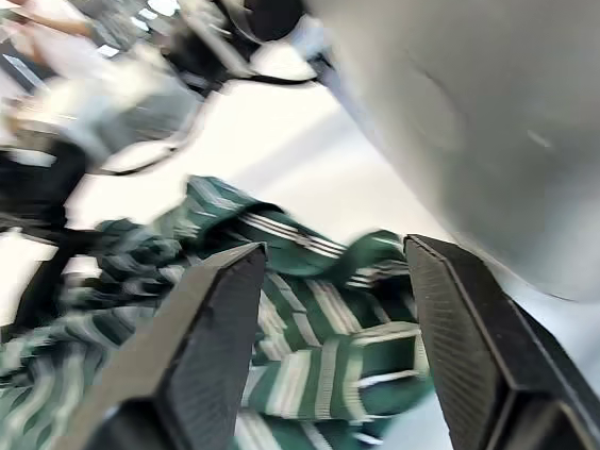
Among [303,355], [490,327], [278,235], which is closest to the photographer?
[490,327]

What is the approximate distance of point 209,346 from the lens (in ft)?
0.205

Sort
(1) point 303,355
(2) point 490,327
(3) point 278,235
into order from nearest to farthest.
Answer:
(2) point 490,327
(1) point 303,355
(3) point 278,235

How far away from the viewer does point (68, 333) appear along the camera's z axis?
0.853 ft

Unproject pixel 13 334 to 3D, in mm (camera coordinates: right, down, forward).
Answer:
(-230, 88, 270)

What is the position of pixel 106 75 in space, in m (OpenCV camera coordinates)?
(-0.160, -0.124, 0.281)

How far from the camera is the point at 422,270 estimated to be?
8.4 centimetres

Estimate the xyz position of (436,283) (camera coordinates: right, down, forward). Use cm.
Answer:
(3.2, 1.4, 7.4)

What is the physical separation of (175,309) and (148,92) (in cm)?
27.5

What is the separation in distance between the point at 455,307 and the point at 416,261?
2.6cm

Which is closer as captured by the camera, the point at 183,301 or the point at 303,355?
the point at 183,301

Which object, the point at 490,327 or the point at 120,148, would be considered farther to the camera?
the point at 120,148

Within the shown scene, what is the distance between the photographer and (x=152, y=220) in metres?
0.324

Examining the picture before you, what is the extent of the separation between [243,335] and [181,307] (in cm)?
2.0

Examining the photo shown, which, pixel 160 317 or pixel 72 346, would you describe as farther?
pixel 72 346

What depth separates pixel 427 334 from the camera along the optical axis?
8.3cm

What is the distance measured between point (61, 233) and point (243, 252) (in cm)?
25.3

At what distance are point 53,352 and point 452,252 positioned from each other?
12.21 inches

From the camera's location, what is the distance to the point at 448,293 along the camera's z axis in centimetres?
6.7

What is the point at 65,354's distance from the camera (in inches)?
10.15

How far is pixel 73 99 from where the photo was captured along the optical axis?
0.268 meters

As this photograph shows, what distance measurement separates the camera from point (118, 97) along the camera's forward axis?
280mm

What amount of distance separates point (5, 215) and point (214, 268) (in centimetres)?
24.6
